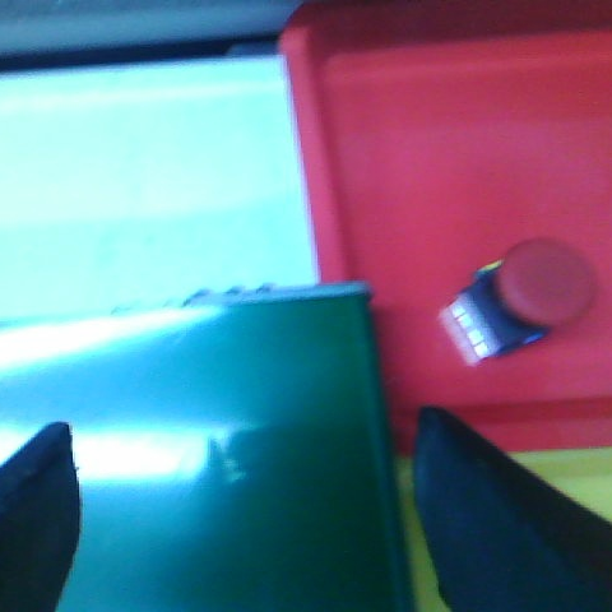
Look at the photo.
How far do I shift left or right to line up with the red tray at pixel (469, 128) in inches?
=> Right: 5.0 in.
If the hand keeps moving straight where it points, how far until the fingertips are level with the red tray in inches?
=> 10.8 in.
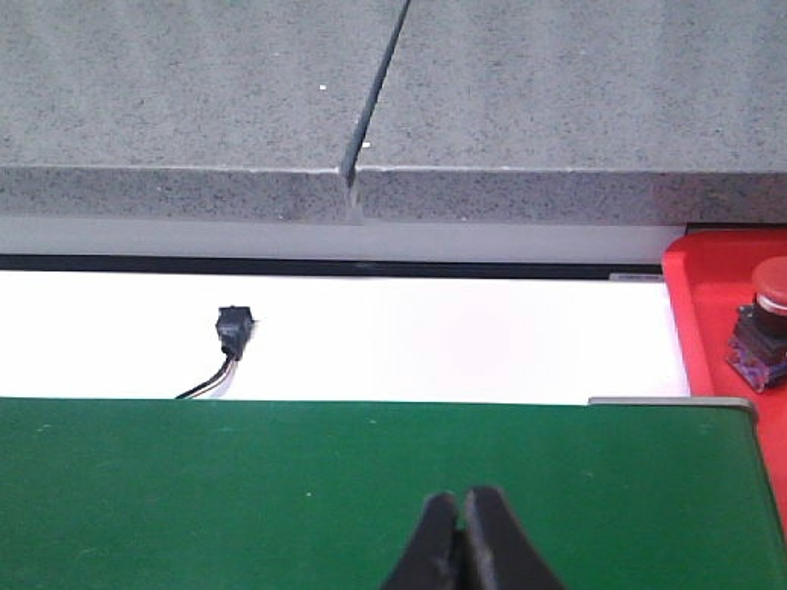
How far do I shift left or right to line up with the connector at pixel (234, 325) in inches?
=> Left: 5.9 in.
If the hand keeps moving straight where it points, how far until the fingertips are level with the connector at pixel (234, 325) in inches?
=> 14.3 in.
